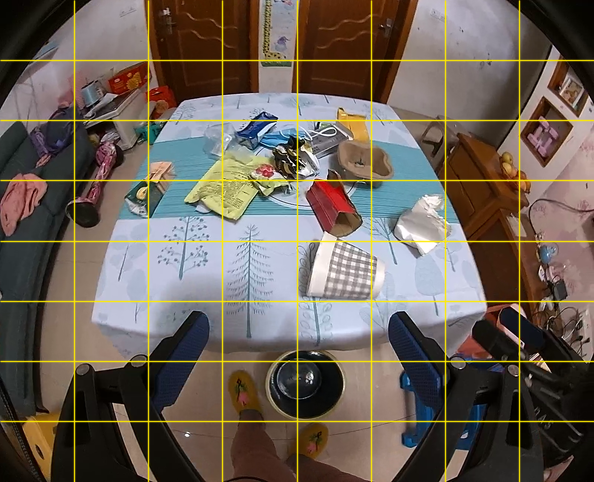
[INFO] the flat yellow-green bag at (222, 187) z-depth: 33.4 cm
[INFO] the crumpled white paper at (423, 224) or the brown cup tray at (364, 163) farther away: The brown cup tray
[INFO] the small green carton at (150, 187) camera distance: 31.2 cm
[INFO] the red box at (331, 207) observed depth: 29.8 cm
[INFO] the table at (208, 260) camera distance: 30.1 cm
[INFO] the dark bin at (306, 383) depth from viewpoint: 77.9 cm
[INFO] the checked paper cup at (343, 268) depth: 25.5 cm
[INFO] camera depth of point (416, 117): 181.7 cm
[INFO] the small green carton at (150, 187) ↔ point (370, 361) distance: 94.5 cm
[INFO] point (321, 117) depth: 49.3 cm
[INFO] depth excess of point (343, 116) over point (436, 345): 33.7 cm
